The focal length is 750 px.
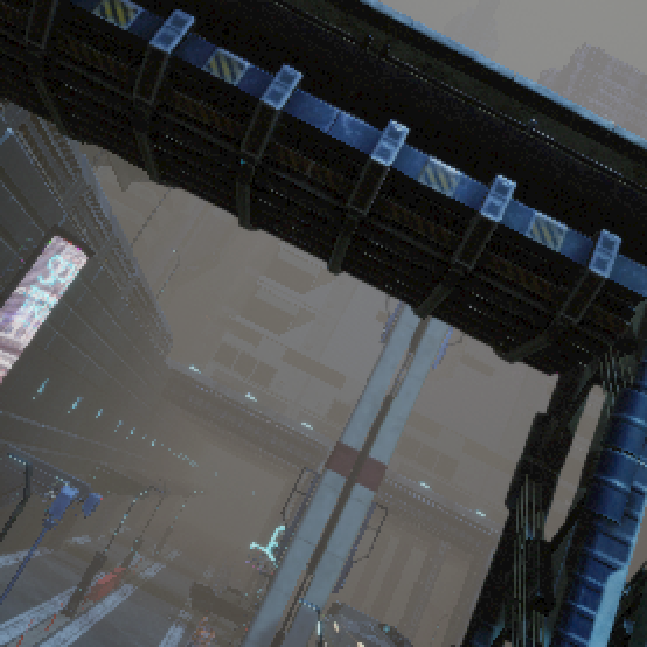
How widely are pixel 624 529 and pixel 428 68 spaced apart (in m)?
5.34

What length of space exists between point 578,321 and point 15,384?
25.2 meters

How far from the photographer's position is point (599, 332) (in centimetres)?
839

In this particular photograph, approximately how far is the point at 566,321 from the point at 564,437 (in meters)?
2.52

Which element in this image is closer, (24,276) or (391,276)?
(391,276)

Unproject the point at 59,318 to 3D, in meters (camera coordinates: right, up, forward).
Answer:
(-9.31, 0.50, 29.12)

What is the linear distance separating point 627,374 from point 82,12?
24.3ft

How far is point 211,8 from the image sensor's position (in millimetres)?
8115

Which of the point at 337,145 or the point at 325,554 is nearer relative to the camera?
the point at 337,145

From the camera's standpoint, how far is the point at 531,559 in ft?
28.6

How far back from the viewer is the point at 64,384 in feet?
115

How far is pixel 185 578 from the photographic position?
206 feet

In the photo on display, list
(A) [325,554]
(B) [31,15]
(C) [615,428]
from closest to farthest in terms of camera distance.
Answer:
(C) [615,428] → (B) [31,15] → (A) [325,554]

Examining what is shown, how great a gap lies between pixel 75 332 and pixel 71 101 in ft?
77.8

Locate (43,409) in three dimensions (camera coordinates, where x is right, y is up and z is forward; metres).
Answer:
(-11.30, -3.13, 34.20)

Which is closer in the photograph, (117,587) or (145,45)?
(145,45)

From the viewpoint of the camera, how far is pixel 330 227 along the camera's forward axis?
9.02 meters

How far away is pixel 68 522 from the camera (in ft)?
159

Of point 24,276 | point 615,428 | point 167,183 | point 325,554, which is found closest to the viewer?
point 615,428

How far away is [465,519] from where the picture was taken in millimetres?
59003

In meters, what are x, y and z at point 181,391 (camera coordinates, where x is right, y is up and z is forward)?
(-9.69, -4.21, 57.16)

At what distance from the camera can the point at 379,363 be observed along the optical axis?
31.4 m

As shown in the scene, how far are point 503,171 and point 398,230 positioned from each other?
1374 mm
